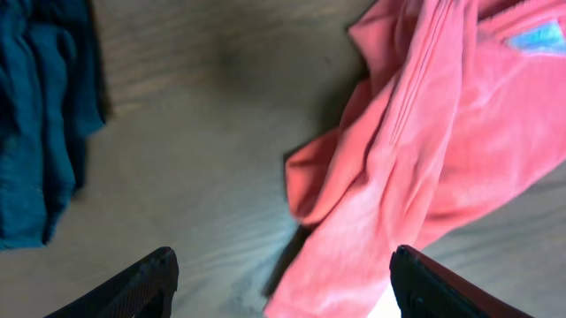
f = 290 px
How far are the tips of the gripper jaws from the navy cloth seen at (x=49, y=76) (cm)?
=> About 24.4 centimeters straight-line.
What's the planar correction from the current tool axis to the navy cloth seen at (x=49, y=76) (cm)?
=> You'd move 18.4 centimeters left and 3.3 centimeters up.
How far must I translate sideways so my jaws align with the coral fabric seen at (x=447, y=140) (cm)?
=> Close to 12.9 centimeters right.
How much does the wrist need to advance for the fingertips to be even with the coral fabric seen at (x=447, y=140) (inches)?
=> Around 5.5 inches to go.
